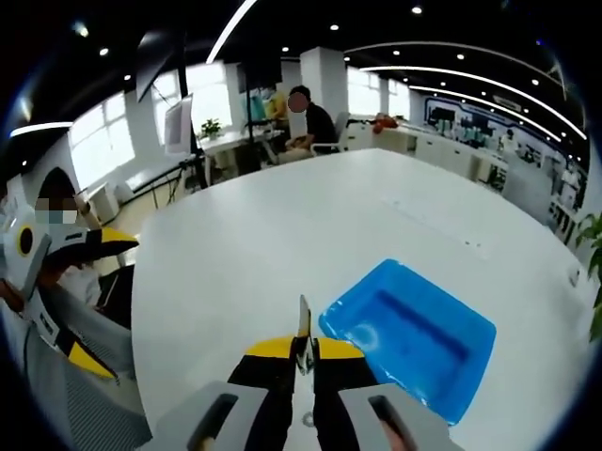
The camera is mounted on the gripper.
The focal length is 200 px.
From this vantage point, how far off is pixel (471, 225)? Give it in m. Close to 0.353 m.
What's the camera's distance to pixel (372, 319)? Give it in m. Approximately 0.213 m.
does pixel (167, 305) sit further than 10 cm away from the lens Yes
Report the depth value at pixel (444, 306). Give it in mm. About 172 mm from the camera.
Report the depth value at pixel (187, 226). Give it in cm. That's 42.0 cm.
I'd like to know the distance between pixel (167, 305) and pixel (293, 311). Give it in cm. It's about 19.3 cm.
